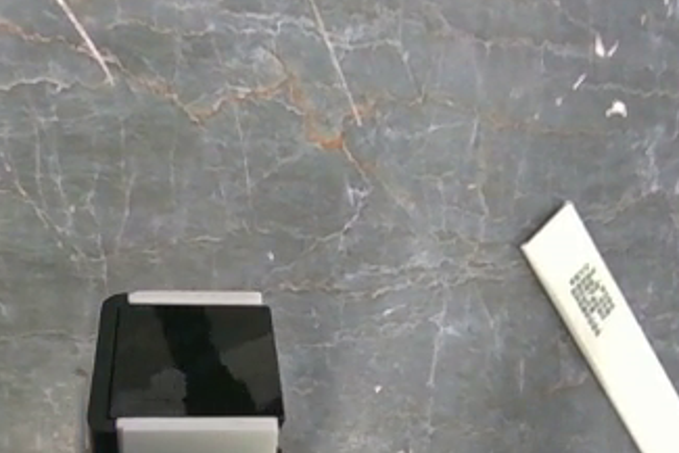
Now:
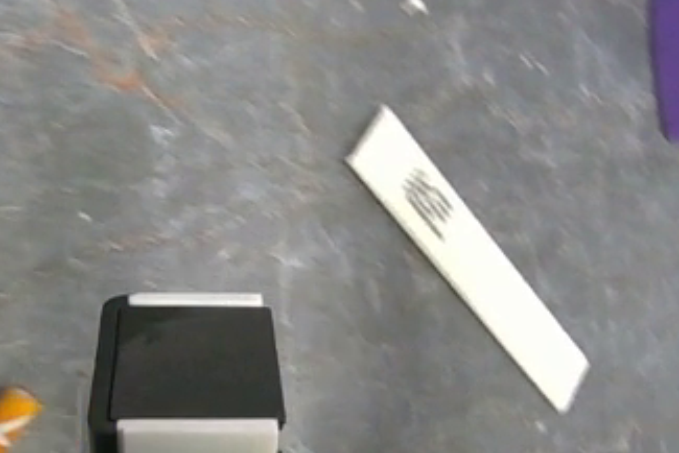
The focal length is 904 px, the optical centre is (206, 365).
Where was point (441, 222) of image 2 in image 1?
[601, 319]
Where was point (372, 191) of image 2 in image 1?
[540, 278]
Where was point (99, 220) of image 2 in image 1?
[282, 261]
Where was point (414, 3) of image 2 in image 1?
[618, 108]
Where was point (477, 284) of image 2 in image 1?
[625, 385]
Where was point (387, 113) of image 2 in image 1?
[569, 208]
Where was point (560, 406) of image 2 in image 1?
out of view
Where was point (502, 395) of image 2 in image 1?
out of view
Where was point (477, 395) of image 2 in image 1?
out of view
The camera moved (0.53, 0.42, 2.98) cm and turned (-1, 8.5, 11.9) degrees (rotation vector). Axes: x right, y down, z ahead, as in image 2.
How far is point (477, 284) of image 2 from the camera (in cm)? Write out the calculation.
Match in image 1: (625, 385)
Lens distortion: small
With the camera's turn undone = (625, 385) rotated by (1, -8.5, -11.9) degrees = (466, 300)
Parallax in y = 300 - 284 = 16 px
Pixels from centre = 300 - 365 = -65 px
Depth = (focal length * move down - pixels from centre * move ahead) / parallax = (904 * 0.42 - (-65) * 2.98) / 16 = (379.68 - (-193.7)) / 16 = 573.38 / 16 = 35.8 cm
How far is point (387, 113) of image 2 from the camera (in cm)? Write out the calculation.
Match in image 1: (569, 208)
Lens distortion: small
With the camera's turn undone = (569, 208) rotated by (1, -8.5, -11.9) degrees = (384, 144)
Parallax in y = 144 - 113 = 31 px
Pixels from centre = 144 - 365 = -221 px
Depth = (focal length * move down - pixels from centre * move ahead) / parallax = (904 * 0.42 - (-221) * 2.98) / 31 = (379.68 - (-658.58)) / 31 = 1038.26 / 31 = 33.5 cm
